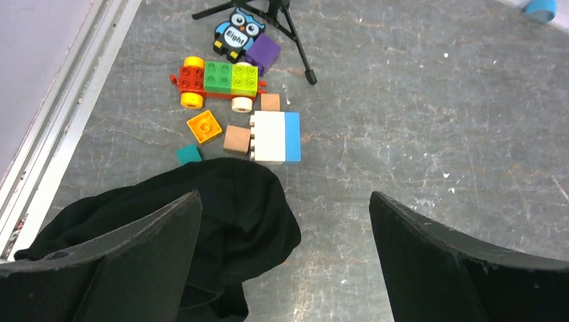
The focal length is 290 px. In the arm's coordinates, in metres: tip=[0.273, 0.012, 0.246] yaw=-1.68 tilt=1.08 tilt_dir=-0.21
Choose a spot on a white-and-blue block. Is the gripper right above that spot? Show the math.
White-and-blue block: at (274, 136)
Going straight down, the gripper lands at: (256, 207)
Error right in the image: about 0.025 m
Error up in the image: about 0.090 m
Image right, in the arm's axes = (cos(yaw), sin(yaw)) = (cos(-1.68), sin(-1.68)) = (-0.109, -0.994)
Image up, in the arm's axes = (-sin(yaw), cos(yaw)) = (0.994, -0.109)
Move = error right * image right + error up * image up = 0.025 * (-0.109, -0.994) + 0.090 * (0.994, -0.109) = (0.087, -0.035) m
New position = tip + move = (0.273, 0.012) + (0.087, -0.035) = (0.360, -0.023) m
Length of the move = sqrt(0.087^2 + (-0.035)^2) = 0.094 m
Lined up (within 0.02 m)? 0.094 >= 0.02, so no
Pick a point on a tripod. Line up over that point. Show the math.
Tripod: at (296, 40)
Going straight down, the gripper lands at: (256, 207)
Error right in the image: about 0.057 m
Error up in the image: about 0.239 m
Image right, in the arm's axes = (cos(yaw), sin(yaw)) = (cos(-1.68), sin(-1.68)) = (-0.109, -0.994)
Image up, in the arm's axes = (-sin(yaw), cos(yaw)) = (0.994, -0.109)
Move = error right * image right + error up * image up = 0.057 * (-0.109, -0.994) + 0.239 * (0.994, -0.109) = (0.231, -0.083) m
New position = tip + move = (0.273, 0.012) + (0.231, -0.083) = (0.504, -0.071) m
Length of the move = sqrt(0.231^2 + (-0.083)^2) = 0.245 m
Already lined up (within 0.02 m)? 0.245 >= 0.02, so no
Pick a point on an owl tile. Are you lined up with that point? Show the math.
Owl tile: at (238, 29)
Going straight down, the gripper lands at: (256, 207)
Error right in the image: about -0.024 m
Error up in the image: about 0.242 m
Image right, in the arm's axes = (cos(yaw), sin(yaw)) = (cos(-1.68), sin(-1.68)) = (-0.109, -0.994)
Image up, in the arm's axes = (-sin(yaw), cos(yaw)) = (0.994, -0.109)
Move = error right * image right + error up * image up = -0.024 * (-0.109, -0.994) + 0.242 * (0.994, -0.109) = (0.243, -0.003) m
New position = tip + move = (0.273, 0.012) + (0.243, -0.003) = (0.516, 0.009) m
Length of the move = sqrt(0.243^2 + (-0.003)^2) = 0.243 m
Lined up (within 0.02 m)? 0.243 >= 0.02, so no
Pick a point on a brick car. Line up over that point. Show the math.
Brick car: at (218, 79)
Going straight down, the gripper lands at: (256, 207)
Error right in the image: about -0.046 m
Error up in the image: about 0.153 m
Image right, in the arm's axes = (cos(yaw), sin(yaw)) = (cos(-1.68), sin(-1.68)) = (-0.109, -0.994)
Image up, in the arm's axes = (-sin(yaw), cos(yaw)) = (0.994, -0.109)
Move = error right * image right + error up * image up = -0.046 * (-0.109, -0.994) + 0.153 * (0.994, -0.109) = (0.157, 0.029) m
New position = tip + move = (0.273, 0.012) + (0.157, 0.029) = (0.430, 0.041) m
Length of the move = sqrt(0.157^2 + 0.029^2) = 0.160 m
Already lined up (within 0.02 m)? 0.160 >= 0.02, so no
